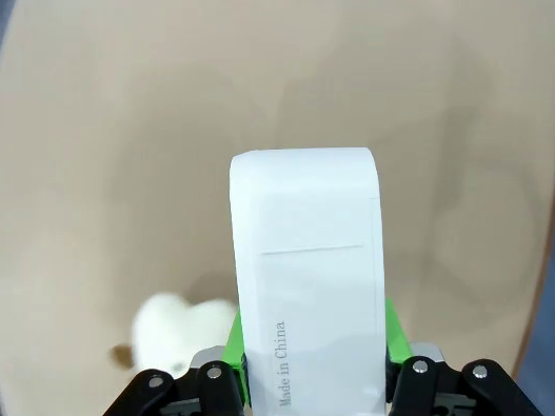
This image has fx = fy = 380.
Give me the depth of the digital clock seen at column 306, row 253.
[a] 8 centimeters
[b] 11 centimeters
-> [b] 11 centimeters
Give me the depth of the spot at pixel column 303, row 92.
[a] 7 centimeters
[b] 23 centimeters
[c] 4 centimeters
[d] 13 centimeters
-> [b] 23 centimeters
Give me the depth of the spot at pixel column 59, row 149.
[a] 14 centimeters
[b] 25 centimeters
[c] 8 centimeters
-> [b] 25 centimeters
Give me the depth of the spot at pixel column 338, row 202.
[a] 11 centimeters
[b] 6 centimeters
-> [a] 11 centimeters
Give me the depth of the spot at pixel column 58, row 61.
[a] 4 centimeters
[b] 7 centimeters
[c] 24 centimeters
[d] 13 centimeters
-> [c] 24 centimeters
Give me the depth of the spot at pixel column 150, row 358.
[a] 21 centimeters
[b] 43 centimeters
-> [a] 21 centimeters
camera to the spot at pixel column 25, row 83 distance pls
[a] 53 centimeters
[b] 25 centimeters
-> [b] 25 centimeters
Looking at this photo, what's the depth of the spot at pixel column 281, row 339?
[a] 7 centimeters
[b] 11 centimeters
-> [b] 11 centimeters
